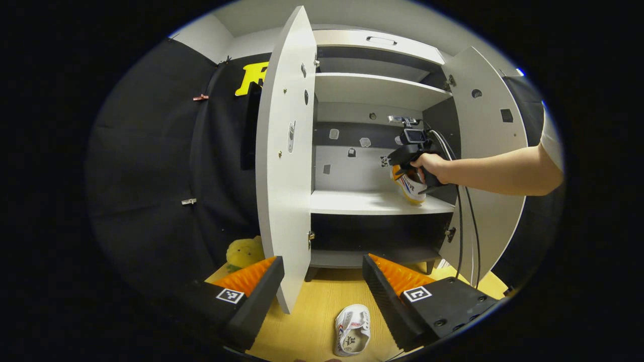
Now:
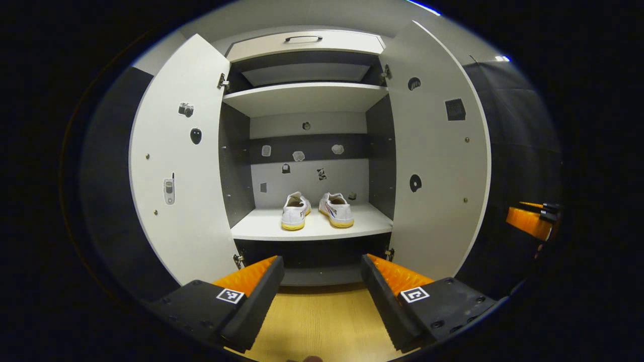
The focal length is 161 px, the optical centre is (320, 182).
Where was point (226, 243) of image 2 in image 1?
[305, 215]
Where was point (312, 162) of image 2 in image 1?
[377, 149]
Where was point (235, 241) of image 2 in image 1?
[311, 215]
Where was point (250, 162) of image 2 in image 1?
[316, 143]
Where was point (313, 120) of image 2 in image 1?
[379, 112]
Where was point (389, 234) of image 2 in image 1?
[451, 214]
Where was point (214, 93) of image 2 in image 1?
[312, 66]
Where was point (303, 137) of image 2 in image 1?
[369, 125]
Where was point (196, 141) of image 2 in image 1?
[306, 102]
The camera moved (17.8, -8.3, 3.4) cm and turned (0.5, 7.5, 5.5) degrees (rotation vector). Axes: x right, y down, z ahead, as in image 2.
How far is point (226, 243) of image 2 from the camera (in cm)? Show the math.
Match in image 1: (305, 215)
Lens distortion: too large to triangulate
Depth by eye ≈ 35.7 cm
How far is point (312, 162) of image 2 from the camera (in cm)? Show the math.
Match in image 1: (377, 149)
Lens distortion: too large to triangulate
Depth by eye ≈ 66.4 cm
